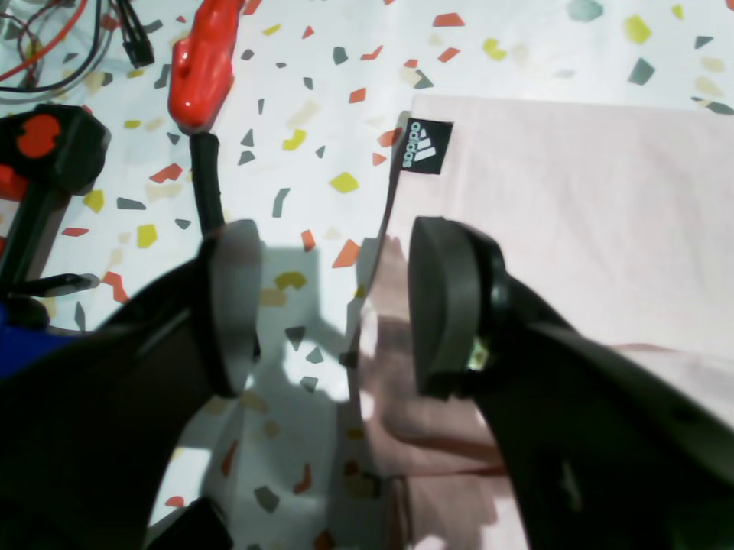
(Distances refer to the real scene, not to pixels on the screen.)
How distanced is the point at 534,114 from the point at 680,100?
0.184 ft

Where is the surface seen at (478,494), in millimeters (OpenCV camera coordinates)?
(36, 73, 138)

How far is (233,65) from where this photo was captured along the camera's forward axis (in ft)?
0.679

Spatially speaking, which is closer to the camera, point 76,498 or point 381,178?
point 76,498

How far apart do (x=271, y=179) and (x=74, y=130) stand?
0.305ft

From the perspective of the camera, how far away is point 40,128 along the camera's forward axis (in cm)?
18.2

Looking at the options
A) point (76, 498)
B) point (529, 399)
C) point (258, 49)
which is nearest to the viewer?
point (76, 498)

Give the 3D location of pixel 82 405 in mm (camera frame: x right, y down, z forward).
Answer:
(-41, 19, 57)

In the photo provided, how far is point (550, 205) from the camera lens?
16.9cm

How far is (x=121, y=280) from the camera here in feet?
0.616

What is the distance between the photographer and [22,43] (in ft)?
0.755

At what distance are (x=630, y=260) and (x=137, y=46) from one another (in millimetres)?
249

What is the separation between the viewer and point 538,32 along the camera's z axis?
189mm

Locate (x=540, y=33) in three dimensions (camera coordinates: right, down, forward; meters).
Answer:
(0.077, -0.107, 0.188)

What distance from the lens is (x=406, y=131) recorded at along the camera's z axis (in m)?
0.178

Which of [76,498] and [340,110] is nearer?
[76,498]

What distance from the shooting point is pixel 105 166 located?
8.05 inches

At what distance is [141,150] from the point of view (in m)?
0.203

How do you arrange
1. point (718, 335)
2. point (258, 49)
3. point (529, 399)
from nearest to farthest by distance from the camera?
point (529, 399), point (718, 335), point (258, 49)

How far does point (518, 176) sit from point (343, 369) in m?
0.105

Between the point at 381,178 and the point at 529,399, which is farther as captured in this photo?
the point at 381,178

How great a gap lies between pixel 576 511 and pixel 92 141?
23.3 cm

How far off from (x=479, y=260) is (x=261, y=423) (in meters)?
0.119
